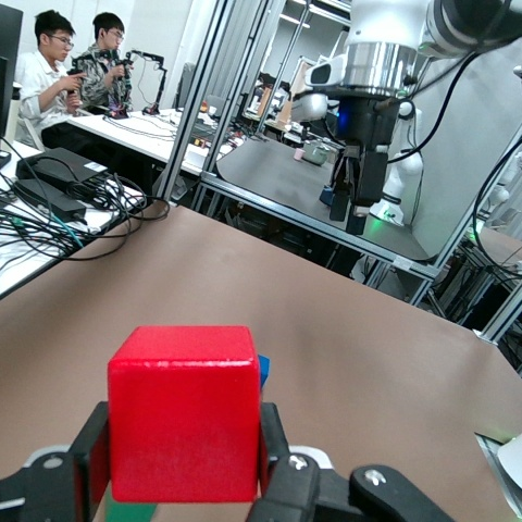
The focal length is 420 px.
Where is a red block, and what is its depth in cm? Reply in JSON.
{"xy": [183, 383], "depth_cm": 13.7}
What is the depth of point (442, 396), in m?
0.96
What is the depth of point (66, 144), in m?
2.27
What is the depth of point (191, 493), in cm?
14.0
